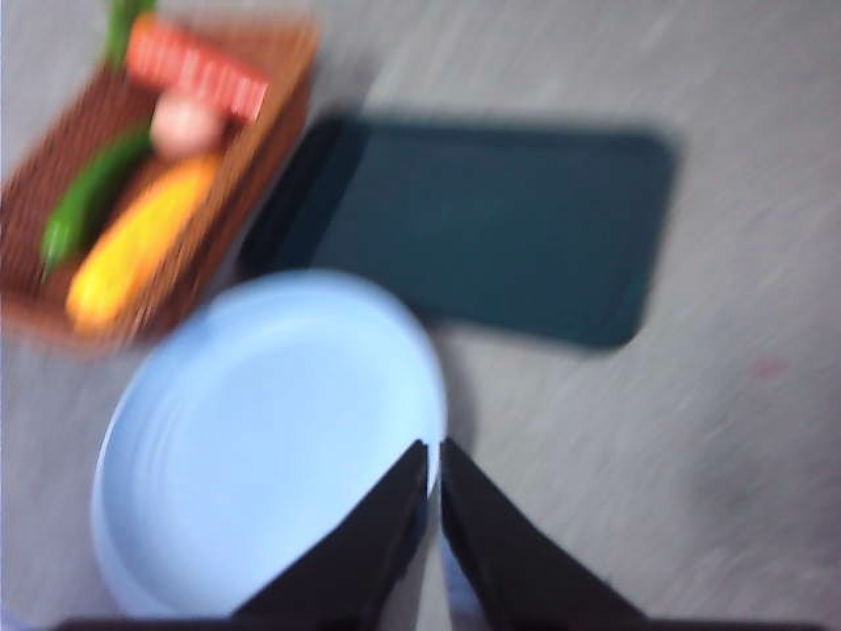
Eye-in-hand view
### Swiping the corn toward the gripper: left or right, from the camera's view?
right

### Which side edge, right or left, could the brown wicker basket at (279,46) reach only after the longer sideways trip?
right

